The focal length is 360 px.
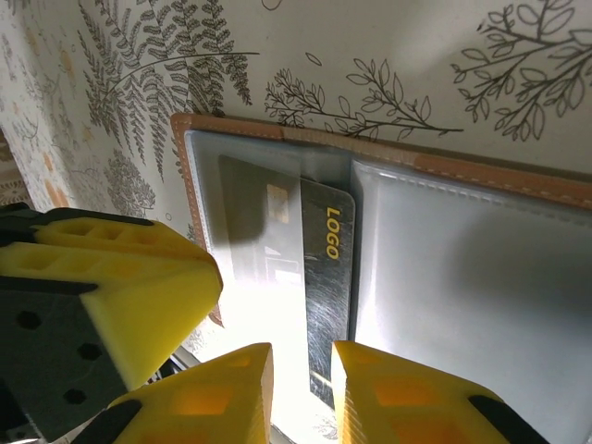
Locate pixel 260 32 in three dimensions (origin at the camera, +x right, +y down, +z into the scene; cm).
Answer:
(-1.1, -5.4, 10.3)

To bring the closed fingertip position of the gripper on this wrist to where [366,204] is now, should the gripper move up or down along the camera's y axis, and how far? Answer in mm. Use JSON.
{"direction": "up", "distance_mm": 40}

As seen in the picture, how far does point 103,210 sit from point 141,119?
0.132m

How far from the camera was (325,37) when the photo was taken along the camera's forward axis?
0.089 m

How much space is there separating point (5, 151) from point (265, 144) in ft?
1.924

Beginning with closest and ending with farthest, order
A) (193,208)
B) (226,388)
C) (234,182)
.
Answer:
(226,388) < (234,182) < (193,208)

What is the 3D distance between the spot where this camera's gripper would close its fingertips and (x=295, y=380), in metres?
0.074

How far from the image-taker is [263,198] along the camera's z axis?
11.9 centimetres

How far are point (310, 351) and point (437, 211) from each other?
0.083 m

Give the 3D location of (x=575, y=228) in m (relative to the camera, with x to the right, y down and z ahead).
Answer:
(0.050, 0.001, 0.064)

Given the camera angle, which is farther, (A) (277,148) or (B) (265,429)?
(A) (277,148)

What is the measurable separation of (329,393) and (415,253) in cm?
8.5

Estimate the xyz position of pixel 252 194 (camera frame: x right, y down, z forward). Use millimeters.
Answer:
(-15, -9, 123)

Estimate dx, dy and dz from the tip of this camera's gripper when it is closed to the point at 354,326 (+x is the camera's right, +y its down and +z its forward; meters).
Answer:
(0.016, -0.003, 0.020)

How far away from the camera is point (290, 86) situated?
4.04 inches

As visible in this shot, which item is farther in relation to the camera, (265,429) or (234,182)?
(234,182)

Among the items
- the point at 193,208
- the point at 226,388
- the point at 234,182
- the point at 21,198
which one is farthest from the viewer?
the point at 21,198

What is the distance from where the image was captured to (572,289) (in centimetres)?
6.8

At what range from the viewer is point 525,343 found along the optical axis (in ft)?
0.253

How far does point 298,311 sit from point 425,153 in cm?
7.5

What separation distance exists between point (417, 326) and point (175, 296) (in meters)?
0.072

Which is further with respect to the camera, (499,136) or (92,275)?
(92,275)

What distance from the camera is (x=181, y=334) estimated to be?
11.6 cm

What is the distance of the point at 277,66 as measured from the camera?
0.103 meters

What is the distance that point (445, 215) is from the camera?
3.14 inches

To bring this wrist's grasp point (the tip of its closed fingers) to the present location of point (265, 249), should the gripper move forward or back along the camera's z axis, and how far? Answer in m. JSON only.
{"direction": "forward", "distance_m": 0.036}

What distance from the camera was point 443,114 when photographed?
0.077 m
